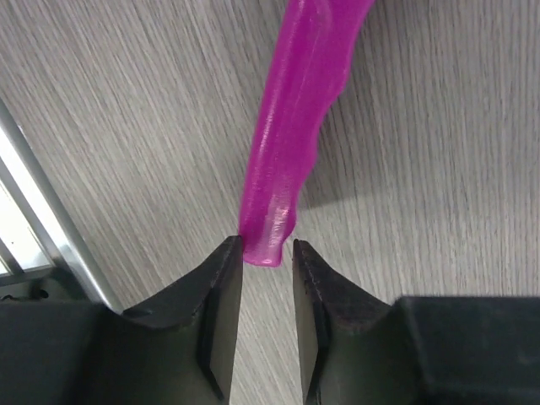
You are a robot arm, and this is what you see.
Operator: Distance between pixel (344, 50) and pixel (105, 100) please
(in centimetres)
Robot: 10.4 centimetres
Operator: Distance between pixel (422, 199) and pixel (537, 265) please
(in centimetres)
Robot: 6.3 centimetres
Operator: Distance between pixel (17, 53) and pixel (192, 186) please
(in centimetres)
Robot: 9.1 centimetres
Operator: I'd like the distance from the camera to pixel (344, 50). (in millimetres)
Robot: 110 millimetres
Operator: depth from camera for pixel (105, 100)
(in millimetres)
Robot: 157 millimetres
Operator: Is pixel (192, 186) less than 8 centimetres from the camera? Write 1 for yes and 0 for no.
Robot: 0
